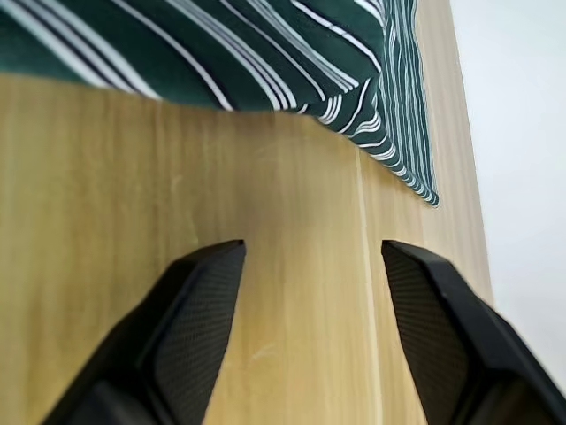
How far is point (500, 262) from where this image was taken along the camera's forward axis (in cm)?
60.1

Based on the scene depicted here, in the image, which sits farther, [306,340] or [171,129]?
[306,340]

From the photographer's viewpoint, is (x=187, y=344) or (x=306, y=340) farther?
(x=306, y=340)

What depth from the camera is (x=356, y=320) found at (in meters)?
0.189

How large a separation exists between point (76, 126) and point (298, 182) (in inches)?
3.98

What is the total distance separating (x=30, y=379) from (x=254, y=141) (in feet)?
0.383

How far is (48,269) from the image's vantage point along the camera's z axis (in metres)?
0.079

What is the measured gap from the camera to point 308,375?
0.147 meters

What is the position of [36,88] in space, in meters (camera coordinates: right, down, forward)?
(-0.077, -0.043, 0.081)

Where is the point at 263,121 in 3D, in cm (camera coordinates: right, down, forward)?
(-1.2, -5.4, 13.7)

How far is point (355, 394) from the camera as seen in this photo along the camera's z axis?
0.585 feet

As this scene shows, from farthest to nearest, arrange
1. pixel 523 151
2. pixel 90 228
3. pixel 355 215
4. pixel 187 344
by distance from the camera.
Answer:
pixel 523 151 → pixel 355 215 → pixel 90 228 → pixel 187 344

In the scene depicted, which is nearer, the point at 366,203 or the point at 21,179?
the point at 21,179

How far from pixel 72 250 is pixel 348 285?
0.153m

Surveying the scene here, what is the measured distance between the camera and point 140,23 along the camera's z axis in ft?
0.282

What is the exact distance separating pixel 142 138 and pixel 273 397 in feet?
0.409

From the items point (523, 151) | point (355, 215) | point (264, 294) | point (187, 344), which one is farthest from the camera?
point (523, 151)

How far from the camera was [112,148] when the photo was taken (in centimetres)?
9.2

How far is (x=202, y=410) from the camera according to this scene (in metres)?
0.072

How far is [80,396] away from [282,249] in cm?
10.3

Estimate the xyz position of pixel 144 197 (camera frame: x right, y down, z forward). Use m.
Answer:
(-0.051, -0.011, 0.096)

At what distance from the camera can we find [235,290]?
9.2cm

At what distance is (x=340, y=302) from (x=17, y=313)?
0.154 m
